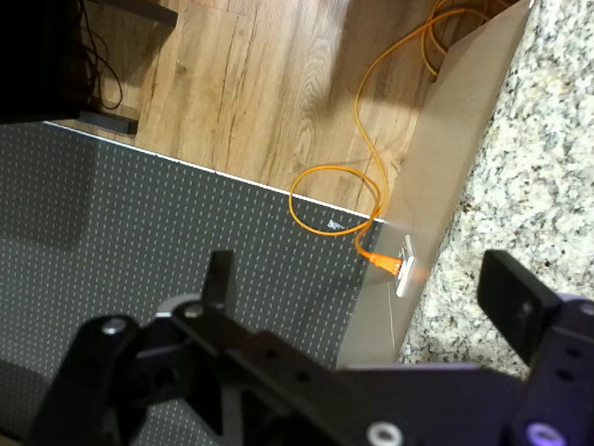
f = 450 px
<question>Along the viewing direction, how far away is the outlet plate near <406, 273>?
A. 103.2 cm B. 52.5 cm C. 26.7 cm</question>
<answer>B</answer>
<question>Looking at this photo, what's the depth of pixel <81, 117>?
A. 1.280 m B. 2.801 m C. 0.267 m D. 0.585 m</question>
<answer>A</answer>
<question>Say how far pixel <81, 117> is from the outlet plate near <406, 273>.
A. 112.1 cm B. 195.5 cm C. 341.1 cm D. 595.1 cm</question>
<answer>A</answer>
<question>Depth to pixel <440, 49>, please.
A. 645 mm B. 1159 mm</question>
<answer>B</answer>
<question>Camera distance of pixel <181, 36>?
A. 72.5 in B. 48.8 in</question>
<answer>B</answer>
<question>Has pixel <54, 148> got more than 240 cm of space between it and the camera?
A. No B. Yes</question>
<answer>A</answer>
